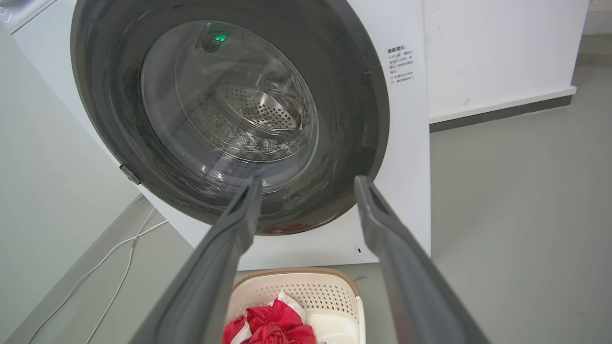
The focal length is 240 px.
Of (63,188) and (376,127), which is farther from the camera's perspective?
(63,188)

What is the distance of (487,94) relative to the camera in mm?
866

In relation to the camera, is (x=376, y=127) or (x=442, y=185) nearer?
(x=376, y=127)

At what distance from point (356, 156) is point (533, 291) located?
0.49 m

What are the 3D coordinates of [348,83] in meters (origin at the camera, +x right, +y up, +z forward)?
(0.055, 0.106, 0.291)

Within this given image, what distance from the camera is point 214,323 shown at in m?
0.07

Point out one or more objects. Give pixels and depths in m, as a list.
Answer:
- basket [330,291]: 0.525 m

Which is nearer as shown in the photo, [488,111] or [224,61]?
[224,61]

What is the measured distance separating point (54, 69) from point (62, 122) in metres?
0.92

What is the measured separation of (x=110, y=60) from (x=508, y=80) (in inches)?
45.07

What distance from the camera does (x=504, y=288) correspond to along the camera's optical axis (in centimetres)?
48.2

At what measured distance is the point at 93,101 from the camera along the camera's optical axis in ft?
1.23

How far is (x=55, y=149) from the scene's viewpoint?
39.34 inches

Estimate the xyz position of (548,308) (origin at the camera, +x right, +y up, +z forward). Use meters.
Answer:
(0.479, -0.273, 0.428)

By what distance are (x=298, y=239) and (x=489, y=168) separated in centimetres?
65.1

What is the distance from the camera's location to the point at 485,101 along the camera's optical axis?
88.2 centimetres

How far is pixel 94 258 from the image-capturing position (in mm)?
1093

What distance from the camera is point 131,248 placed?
106.5 cm
